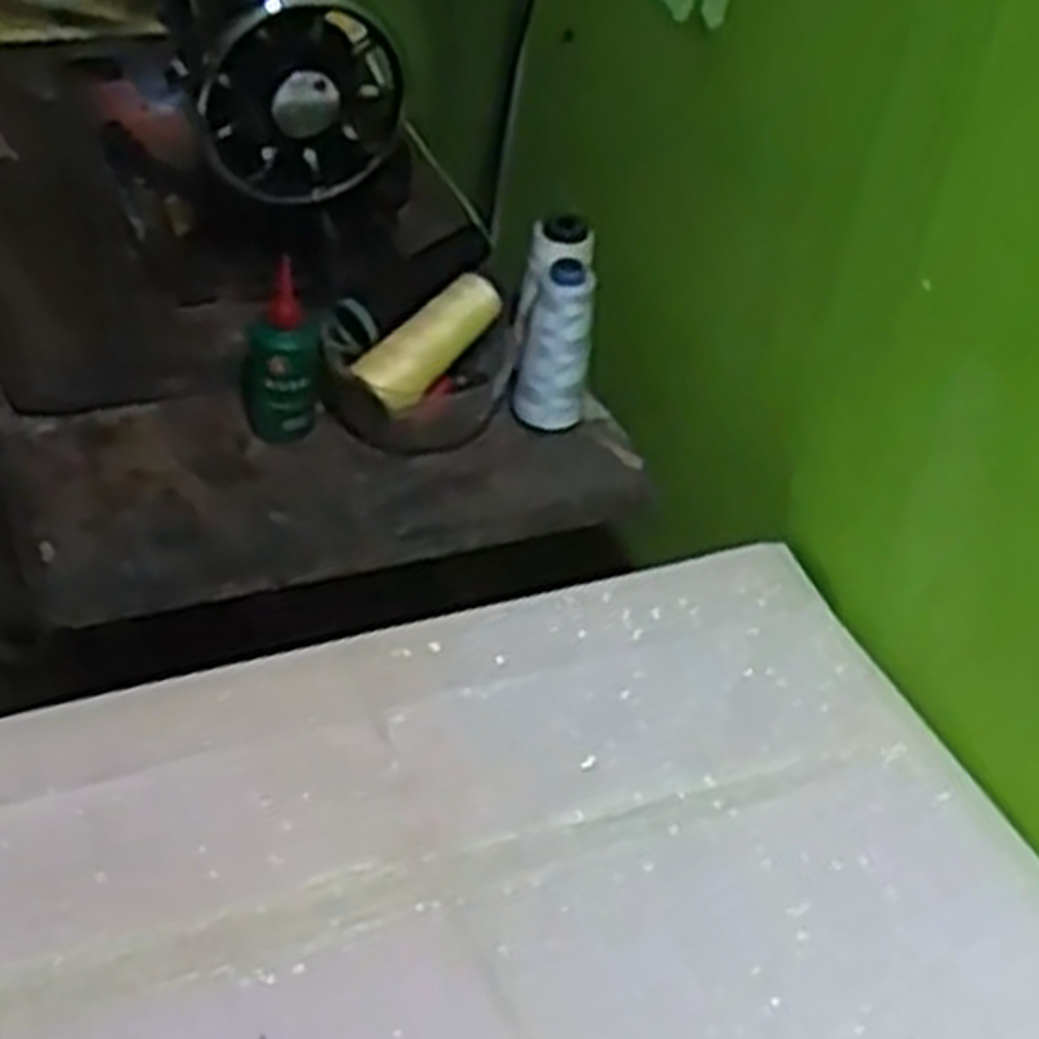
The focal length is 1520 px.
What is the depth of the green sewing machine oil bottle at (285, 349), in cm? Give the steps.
Edge pixels: (286, 254), (275, 443)
True span ≈ 11.8 cm
Span in pixels = sqrt((286 - 275)^2 + (443 - 254)^2) = 189 px
Distance from the camera = focal length * true span / span in pixels = 1520 * 11.8 / 189 = 94.9 cm
